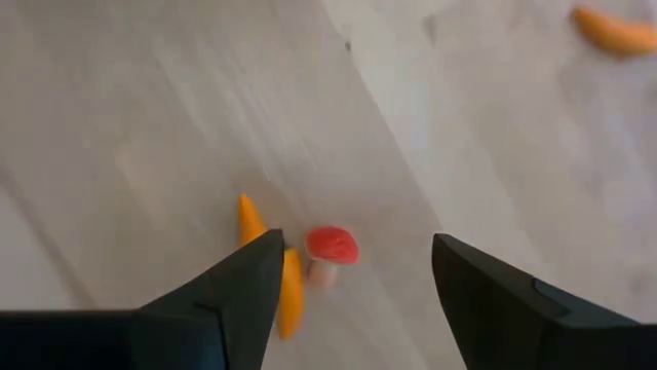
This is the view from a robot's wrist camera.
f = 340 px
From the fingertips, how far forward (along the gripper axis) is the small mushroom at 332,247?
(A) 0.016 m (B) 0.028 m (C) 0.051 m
C
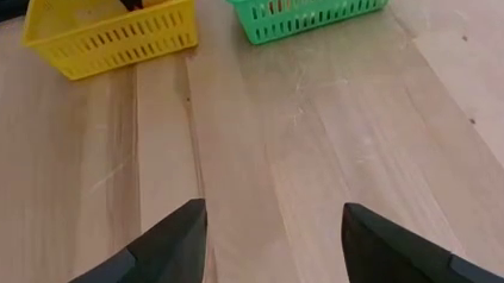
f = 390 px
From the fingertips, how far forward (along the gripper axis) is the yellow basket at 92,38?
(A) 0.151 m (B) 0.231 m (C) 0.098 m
B
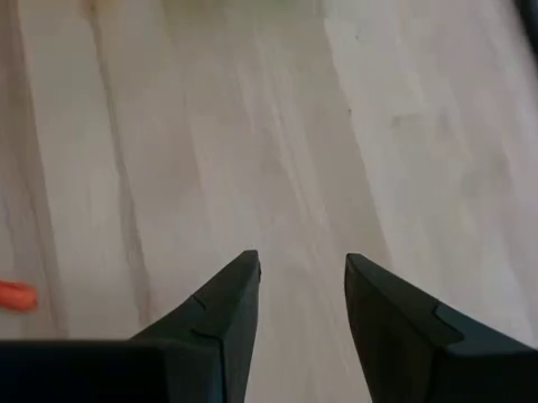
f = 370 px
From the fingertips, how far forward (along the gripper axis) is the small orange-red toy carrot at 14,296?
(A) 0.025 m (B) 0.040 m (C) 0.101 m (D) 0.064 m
D
